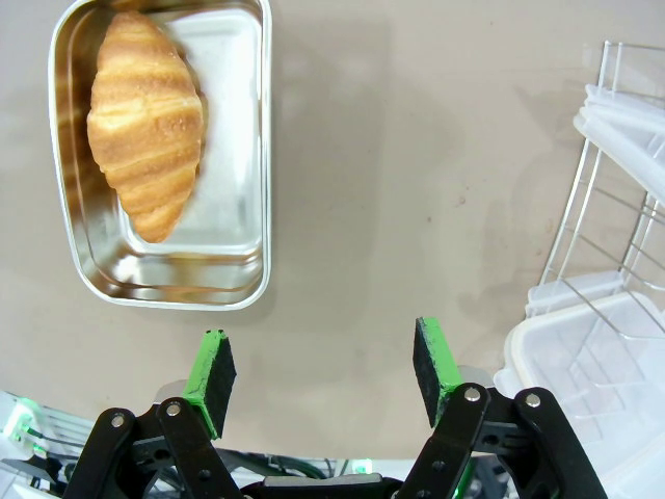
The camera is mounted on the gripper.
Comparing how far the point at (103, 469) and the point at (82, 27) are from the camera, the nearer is the point at (103, 469).
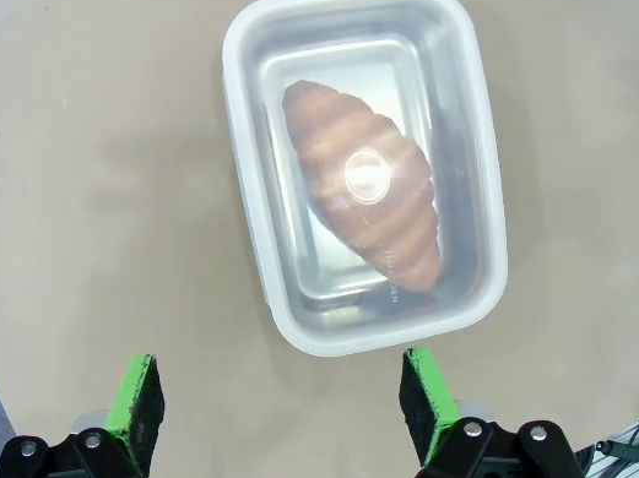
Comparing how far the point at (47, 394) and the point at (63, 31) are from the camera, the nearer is the point at (63, 31).
